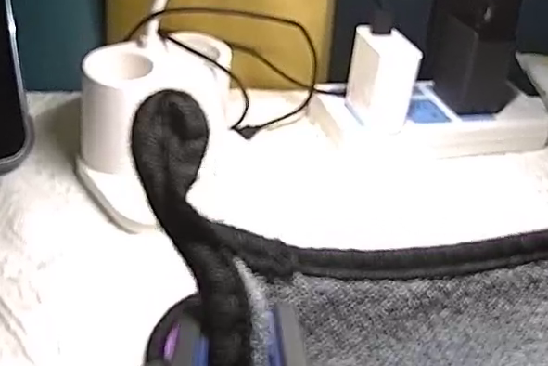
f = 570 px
Q: To slide the power strip away from the centre of the photo, which side of it should you push on, left or right?
(A) left
(B) right
A: (A) left
Q: For the white charger to be deleted by the crop, which half of the frame should be trimmed off, right or left?
(A) right
(B) left
A: (A) right
Q: If the white charger is pushed straight away from the power strip, which way does the white charger slide in the image, left or right?
(A) right
(B) left
A: (B) left
Q: If this photo were flipped upside down, would the white charger appear above the power strip?
(A) yes
(B) no
A: (B) no
